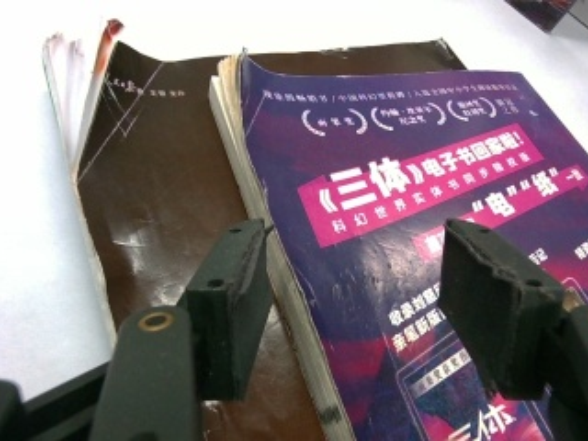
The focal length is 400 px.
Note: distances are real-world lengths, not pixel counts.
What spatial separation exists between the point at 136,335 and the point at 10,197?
0.319 feet

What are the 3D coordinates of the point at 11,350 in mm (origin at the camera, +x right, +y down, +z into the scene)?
(-75, 35, 112)

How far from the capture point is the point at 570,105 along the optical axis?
0.245 meters

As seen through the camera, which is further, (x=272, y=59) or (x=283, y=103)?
(x=272, y=59)

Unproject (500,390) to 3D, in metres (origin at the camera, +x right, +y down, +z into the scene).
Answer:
(0.039, 0.032, 0.072)

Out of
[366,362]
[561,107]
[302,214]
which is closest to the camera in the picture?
[366,362]

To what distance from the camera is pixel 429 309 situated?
0.431ft

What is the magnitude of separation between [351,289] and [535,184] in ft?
0.370

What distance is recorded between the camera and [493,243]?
83 mm

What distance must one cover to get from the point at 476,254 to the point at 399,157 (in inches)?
3.62

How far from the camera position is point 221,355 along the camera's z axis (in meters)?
0.071

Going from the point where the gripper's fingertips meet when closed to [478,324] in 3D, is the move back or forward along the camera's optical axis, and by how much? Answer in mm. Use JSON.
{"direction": "back", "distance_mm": 33}

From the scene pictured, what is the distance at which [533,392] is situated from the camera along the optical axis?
70 millimetres

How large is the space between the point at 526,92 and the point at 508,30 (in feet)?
0.321

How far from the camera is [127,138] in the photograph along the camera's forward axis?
14.5 cm

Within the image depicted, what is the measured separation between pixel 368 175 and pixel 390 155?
18mm

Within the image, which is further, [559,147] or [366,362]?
[559,147]

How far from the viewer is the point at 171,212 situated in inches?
5.39

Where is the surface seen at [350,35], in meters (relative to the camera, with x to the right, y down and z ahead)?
(0.033, -0.106, 0.227)

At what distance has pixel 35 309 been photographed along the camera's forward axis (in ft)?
0.387

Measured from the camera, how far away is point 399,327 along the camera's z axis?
125 mm

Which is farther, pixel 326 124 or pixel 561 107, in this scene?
pixel 561 107

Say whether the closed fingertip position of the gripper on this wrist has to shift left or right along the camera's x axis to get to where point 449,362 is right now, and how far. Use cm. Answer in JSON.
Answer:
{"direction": "right", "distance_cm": 3.1}

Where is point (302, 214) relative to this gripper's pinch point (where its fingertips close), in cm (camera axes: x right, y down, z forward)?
(-1.5, -1.0, 2.3)

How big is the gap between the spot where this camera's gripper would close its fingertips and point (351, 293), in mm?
21

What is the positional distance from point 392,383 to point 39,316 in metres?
0.103

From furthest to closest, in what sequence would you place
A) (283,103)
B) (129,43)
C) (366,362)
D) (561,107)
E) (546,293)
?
(561,107) → (129,43) → (283,103) → (366,362) → (546,293)
